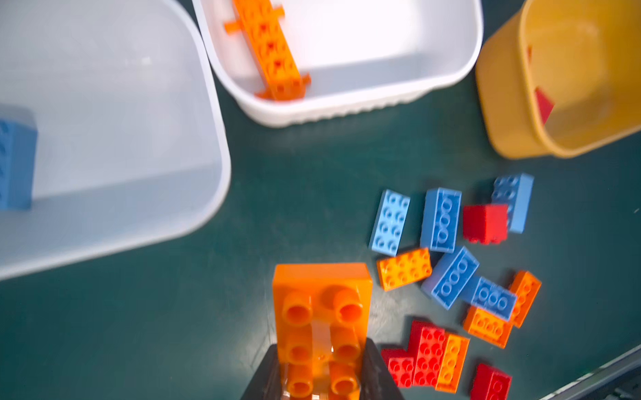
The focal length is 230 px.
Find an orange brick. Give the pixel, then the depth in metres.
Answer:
(321, 312), 0.074 metres

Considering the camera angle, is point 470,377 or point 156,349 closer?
point 156,349

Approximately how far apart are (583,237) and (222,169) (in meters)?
0.500

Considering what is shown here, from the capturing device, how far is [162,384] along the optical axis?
213mm

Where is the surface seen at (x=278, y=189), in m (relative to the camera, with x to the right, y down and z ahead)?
(-0.044, -0.009, 0.239)

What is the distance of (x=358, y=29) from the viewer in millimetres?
258

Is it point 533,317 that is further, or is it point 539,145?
point 533,317

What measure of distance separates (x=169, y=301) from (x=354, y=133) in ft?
0.807

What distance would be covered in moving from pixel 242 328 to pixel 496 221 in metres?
0.303

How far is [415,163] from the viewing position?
10.89 inches

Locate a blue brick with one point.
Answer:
(11, 160)

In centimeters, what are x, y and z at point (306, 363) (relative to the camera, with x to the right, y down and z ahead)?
(-0.5, 5.2, 7.6)

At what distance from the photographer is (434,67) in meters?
0.257

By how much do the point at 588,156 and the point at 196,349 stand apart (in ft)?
1.855

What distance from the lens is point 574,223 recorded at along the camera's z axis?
33.8 cm

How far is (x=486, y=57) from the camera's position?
26.9cm

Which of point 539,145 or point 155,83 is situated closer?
point 155,83

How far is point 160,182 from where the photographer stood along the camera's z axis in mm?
210

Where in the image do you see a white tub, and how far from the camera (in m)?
(221, 171), 0.163 m

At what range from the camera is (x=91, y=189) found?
198 mm
